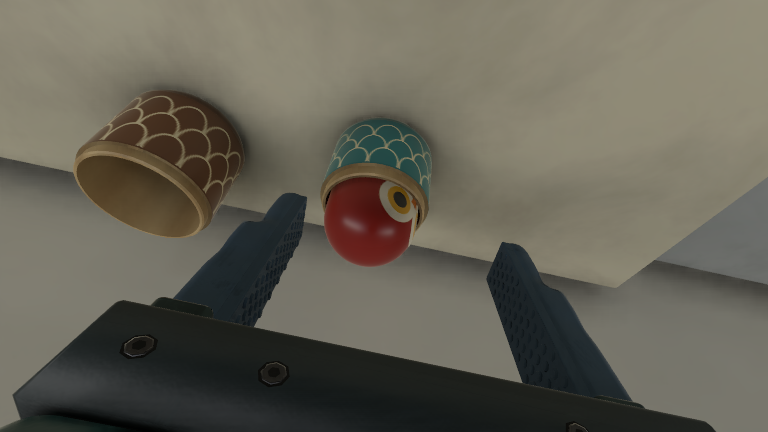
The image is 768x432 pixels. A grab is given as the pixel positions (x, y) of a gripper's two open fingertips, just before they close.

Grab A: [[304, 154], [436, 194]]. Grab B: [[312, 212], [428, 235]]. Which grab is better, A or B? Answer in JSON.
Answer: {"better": "B", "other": "slips"}

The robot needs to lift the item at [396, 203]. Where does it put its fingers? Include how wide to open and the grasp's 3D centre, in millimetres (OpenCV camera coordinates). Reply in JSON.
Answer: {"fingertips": [[311, 192], [433, 225]], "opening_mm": 78, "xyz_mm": [-6, -4, 220]}

